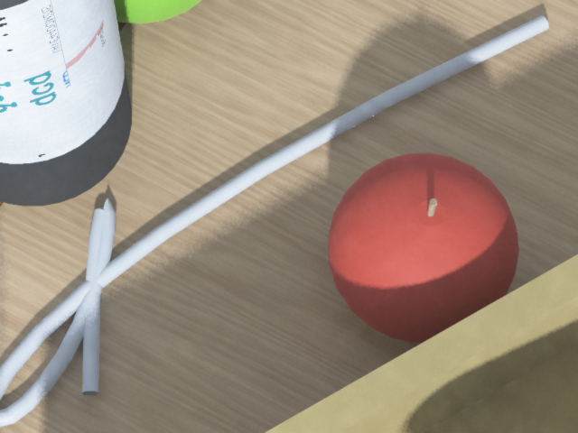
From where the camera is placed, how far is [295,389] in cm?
62.1

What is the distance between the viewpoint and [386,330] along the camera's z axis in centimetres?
59.8

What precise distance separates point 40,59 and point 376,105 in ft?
0.538

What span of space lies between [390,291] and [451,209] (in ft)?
0.117

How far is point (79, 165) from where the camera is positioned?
629 mm

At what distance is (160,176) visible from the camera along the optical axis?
654 mm

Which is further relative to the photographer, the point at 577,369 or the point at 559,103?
the point at 559,103

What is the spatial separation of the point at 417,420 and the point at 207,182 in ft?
0.436

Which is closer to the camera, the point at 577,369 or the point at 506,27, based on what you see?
the point at 577,369

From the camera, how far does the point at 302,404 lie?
618 mm

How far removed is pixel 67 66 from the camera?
561 millimetres

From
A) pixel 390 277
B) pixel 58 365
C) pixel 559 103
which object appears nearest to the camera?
pixel 390 277

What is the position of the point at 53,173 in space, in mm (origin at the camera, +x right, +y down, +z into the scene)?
(-89, -16, 624)

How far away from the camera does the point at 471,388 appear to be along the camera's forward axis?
0.591m

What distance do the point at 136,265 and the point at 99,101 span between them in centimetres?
7.2

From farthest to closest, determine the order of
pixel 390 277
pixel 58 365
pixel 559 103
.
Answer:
pixel 559 103, pixel 58 365, pixel 390 277

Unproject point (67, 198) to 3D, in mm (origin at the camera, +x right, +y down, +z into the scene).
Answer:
(-87, -7, 648)

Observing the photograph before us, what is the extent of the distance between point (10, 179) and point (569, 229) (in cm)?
21.6

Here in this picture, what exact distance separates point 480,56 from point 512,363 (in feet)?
0.461

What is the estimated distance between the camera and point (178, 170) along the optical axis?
0.655 m

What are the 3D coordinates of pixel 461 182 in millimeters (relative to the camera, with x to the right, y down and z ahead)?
(61, -12, 588)

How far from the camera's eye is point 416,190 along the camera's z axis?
0.584 meters

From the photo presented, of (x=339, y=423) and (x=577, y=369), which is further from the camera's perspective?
(x=577, y=369)
